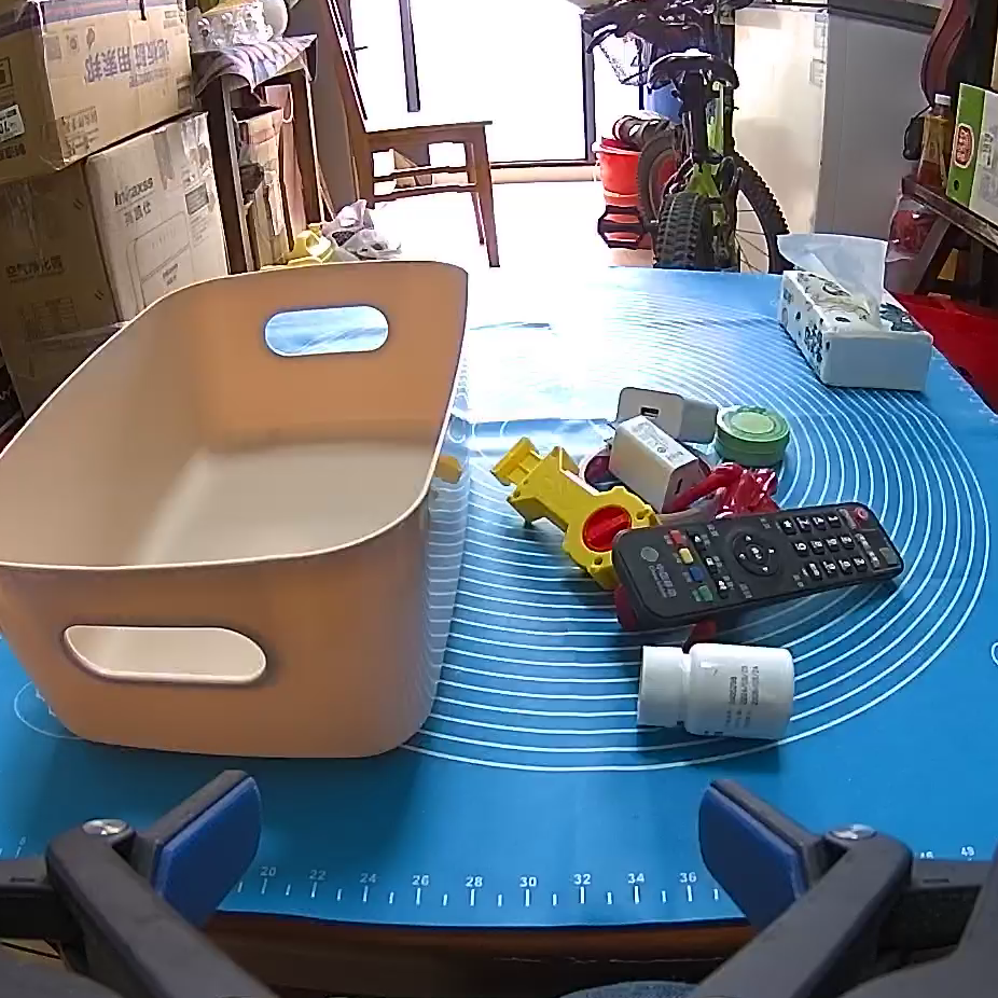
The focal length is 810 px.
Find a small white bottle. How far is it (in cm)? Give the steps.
Location: (719, 691)
Opposite edges: (713, 734), (719, 645)
Size in pixels = sqrt((719 - 713)**2 + (734 - 645)**2) = 89 px
Physical size ~ 3.5 cm
Depth = focal length * physical size / size in pixels = 810 * 3.5 / 89 = 31.9 cm
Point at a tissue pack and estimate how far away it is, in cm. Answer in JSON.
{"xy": [850, 350], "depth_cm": 53.0}
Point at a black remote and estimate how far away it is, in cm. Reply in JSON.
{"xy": [683, 574], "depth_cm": 34.2}
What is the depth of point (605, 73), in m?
2.72
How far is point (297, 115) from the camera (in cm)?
176.3
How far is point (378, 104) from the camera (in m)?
2.75
